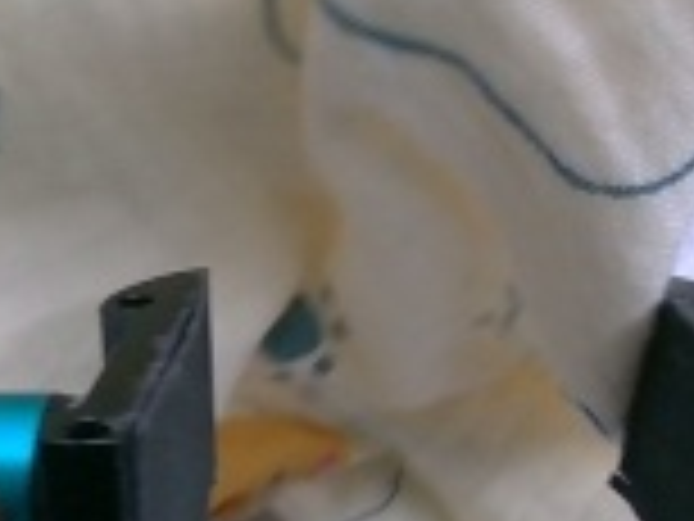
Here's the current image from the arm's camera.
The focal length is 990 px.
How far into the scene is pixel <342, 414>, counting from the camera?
approx. 14.4 cm
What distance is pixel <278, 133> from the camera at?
approx. 10.8 cm
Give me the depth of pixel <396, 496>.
approx. 15.7 cm
